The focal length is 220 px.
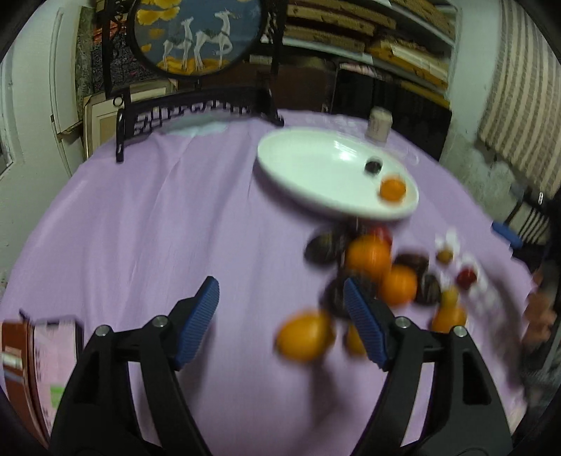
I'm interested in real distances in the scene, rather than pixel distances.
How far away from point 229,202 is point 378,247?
17.2cm

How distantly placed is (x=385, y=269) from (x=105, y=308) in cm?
25.3

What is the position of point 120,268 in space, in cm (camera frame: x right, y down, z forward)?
(-15.4, 4.4, 16.3)

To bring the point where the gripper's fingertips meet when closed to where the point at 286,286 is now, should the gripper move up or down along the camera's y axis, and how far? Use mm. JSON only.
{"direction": "down", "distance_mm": 20}

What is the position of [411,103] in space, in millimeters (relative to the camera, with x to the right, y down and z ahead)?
(817, -744, 1016)

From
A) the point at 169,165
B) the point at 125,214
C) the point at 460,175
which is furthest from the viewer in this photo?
the point at 460,175

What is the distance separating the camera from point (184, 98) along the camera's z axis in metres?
0.378

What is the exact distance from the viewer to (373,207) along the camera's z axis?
0.276 m

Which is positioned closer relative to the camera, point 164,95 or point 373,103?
point 164,95

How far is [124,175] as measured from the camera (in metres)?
0.278

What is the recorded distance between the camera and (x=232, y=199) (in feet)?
0.841

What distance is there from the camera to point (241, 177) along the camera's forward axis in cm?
29.5

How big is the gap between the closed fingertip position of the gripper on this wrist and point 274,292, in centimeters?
5.1

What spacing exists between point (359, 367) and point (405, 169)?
0.425 m

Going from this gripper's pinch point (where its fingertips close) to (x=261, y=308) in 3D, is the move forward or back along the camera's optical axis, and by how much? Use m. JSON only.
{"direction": "forward", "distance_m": 0.031}

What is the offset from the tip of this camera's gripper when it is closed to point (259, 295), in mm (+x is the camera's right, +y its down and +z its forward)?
(-17, 25, 40)

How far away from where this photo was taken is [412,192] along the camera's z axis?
0.282 metres

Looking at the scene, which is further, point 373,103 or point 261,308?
point 373,103

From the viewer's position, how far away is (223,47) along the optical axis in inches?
13.34

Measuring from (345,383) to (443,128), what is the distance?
1.720m

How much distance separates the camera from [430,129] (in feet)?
3.717

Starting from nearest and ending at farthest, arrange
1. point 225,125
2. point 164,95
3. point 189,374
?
point 189,374, point 164,95, point 225,125

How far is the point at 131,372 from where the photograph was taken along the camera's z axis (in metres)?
0.100

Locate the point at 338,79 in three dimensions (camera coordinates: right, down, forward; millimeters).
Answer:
(310, -763, 933)

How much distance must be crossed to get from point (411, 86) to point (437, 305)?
4.802 ft

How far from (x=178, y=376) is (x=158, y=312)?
0.056 m

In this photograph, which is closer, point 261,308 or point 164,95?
point 261,308
